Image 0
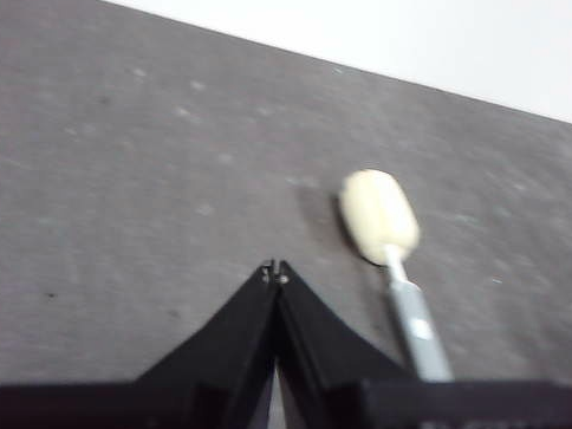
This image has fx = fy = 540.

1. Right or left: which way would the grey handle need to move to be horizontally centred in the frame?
left
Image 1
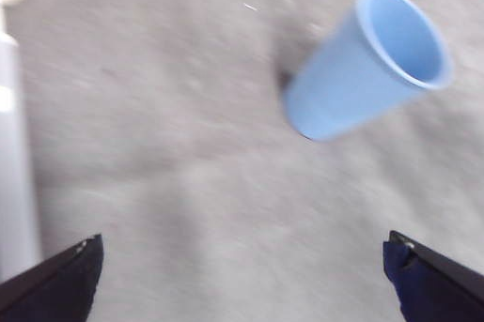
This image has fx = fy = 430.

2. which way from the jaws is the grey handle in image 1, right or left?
left
